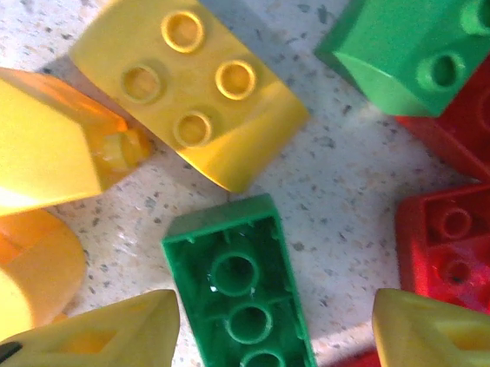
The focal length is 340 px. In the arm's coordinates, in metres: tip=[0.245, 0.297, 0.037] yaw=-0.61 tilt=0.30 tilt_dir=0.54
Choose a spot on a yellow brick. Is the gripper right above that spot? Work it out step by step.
Yellow brick: pixel (186, 86)
Going straight down, the gripper lands at: (273, 299)
Offset right in the picture ≈ -0.021 m
Offset up in the picture ≈ 0.058 m
Picture right, in the arm's axes = (cos(yaw), sin(yaw)) = (cos(-0.61), sin(-0.61)) = (0.820, -0.573)
Picture up, in the arm's axes = (-sin(yaw), cos(yaw)) = (0.573, 0.820)
Move = offset right * picture right + offset up * picture up = -0.021 * (0.820, -0.573) + 0.058 * (0.573, 0.820) = (0.016, 0.060) m
Goal = tip + move = (0.245, 0.297) + (0.016, 0.060) = (0.261, 0.357) m
Distance to move = sqrt(0.016^2 + 0.060^2) = 0.062 m
Lined up (within 0.02 m)? 0.062 >= 0.02, so no
